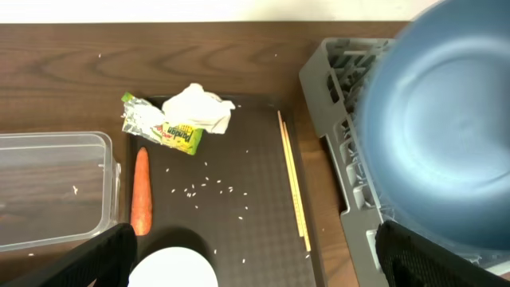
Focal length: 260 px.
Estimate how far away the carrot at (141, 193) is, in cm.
40.2
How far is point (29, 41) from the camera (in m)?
0.453
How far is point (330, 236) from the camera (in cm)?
46.2
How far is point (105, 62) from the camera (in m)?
0.474
